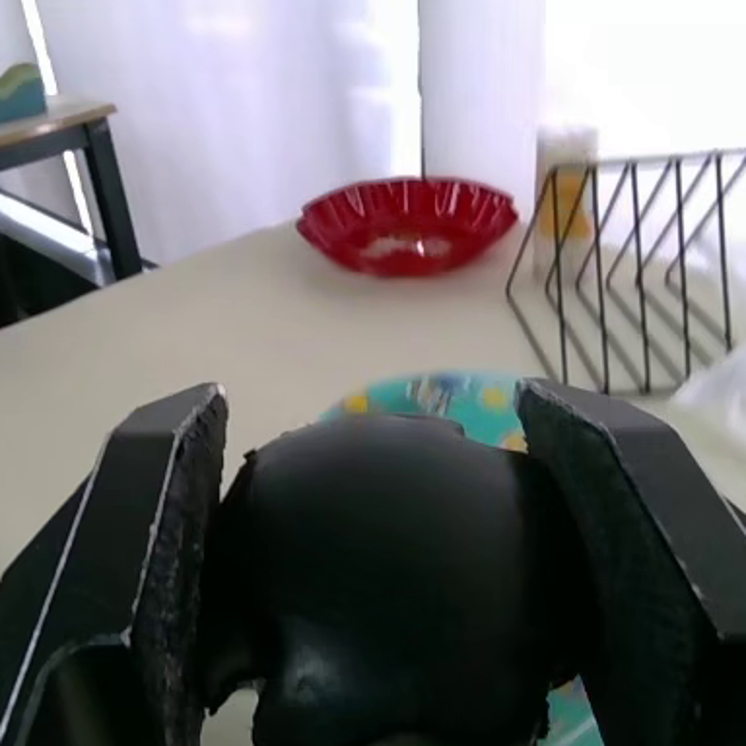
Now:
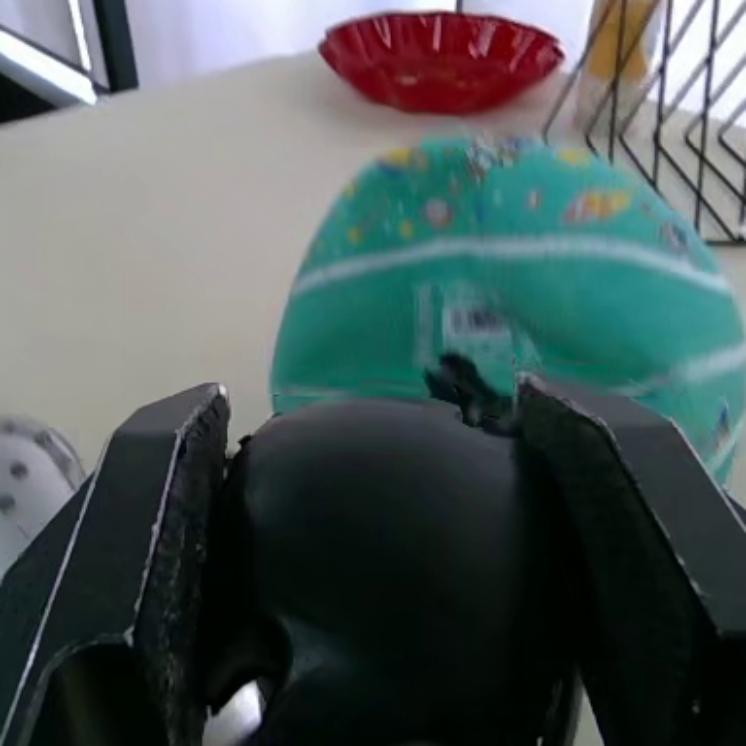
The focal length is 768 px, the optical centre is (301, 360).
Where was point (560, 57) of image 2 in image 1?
[514, 217]
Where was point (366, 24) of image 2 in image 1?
[339, 196]
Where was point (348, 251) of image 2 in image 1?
hidden
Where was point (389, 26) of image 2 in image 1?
[361, 195]
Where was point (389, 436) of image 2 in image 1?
on the gripper
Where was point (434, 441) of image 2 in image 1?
on the gripper
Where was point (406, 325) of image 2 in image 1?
hidden
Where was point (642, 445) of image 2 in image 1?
on the gripper
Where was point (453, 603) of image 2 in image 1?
on the gripper
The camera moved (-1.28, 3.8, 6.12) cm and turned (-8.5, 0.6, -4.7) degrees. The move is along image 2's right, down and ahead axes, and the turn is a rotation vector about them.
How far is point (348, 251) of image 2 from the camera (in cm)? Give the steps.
Same point in image 1: hidden, so can't triangulate
Depth ≈ 28.8 cm
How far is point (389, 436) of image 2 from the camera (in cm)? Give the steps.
Same point in image 1: it moves with the camera, so can't triangulate
Depth ≈ 7.8 cm
